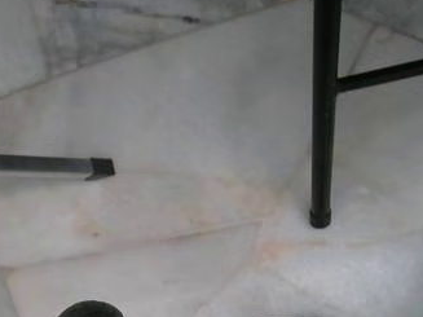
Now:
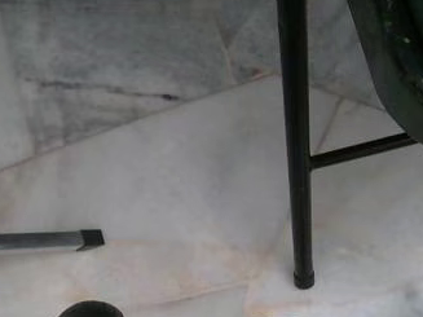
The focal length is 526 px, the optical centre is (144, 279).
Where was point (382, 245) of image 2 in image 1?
[405, 185]
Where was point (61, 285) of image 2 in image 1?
[68, 215]
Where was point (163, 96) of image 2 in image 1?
[184, 18]
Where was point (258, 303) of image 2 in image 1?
[270, 241]
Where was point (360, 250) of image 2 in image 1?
[381, 190]
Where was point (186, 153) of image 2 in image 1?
[205, 80]
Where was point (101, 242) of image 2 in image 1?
[111, 172]
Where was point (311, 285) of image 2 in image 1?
[326, 224]
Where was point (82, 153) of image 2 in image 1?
[95, 77]
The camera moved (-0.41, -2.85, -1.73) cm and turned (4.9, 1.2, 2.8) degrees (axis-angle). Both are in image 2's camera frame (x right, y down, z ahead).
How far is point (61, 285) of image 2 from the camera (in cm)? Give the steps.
Same point in image 1: (68, 215)
Lens distortion: small
With the camera's turn undone = (68, 215) rotated by (-4.9, -1.2, -2.8) degrees = (55, 264)
Shift in y = 264 - 285 = -21 px
Pixels from centre = 264 - 279 = -15 px
Depth = (focal length * move down - pixels from centre * move ahead) / shift = (526 * (-2.85) - (-15) * (-1.73)) / (-21) = (-1499.1 - 25.95) / (-21) = -1525.05 / (-21) = 72.6 cm
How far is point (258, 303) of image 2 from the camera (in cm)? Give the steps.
Same point in image 1: (270, 241)
Lens distortion: small
With the camera's turn undone = (270, 241) rotated by (-4.9, -1.2, -2.8) degrees = (257, 280)
Shift in y = 280 - 303 = -23 px
Pixels from centre = 280 - 279 = 1 px
Depth = (focal length * move down - pixels from centre * move ahead) / shift = (526 * (-2.85) - 1 * (-1.73)) / (-23) = (-1499.1 - (-1.73)) / (-23) = -1497.37 / (-23) = 65.1 cm
